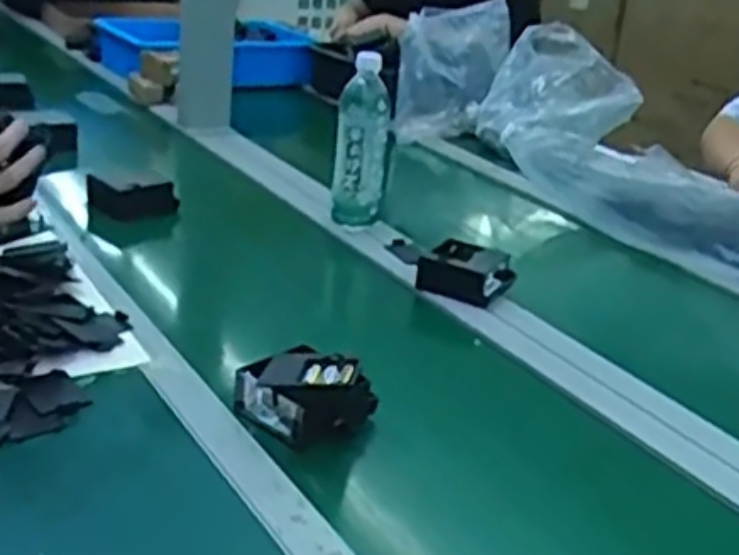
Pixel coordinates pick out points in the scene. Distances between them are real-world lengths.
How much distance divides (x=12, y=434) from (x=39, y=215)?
0.486 meters

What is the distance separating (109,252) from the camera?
1.236 meters

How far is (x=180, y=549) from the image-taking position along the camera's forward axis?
0.624 meters

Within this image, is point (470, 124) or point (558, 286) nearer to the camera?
point (558, 286)

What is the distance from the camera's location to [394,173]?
202.2 cm

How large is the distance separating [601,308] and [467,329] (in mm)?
442

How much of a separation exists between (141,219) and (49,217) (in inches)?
5.16

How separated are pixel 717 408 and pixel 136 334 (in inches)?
38.75

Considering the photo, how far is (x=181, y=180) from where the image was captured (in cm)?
200.6

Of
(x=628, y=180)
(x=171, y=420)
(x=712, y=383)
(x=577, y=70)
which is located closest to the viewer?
(x=171, y=420)

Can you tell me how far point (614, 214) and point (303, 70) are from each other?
86.9cm

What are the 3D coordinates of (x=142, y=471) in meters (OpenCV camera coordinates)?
(-0.162, 0.138, 0.702)

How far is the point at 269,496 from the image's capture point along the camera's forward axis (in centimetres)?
70.1

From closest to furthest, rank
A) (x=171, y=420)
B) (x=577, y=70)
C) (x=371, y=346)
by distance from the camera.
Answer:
(x=171, y=420) → (x=371, y=346) → (x=577, y=70)

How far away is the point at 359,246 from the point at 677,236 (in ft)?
1.436

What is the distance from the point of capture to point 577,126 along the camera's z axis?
5.988 ft

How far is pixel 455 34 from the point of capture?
6.234ft

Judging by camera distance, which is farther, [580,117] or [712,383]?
[580,117]

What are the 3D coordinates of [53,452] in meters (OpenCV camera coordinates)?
(-0.240, 0.133, 0.747)

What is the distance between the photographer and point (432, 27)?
1.889m

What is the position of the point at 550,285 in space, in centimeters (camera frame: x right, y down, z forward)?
(27.7, 1.2, 149.2)

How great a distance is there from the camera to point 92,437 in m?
0.769

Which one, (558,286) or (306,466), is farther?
(558,286)
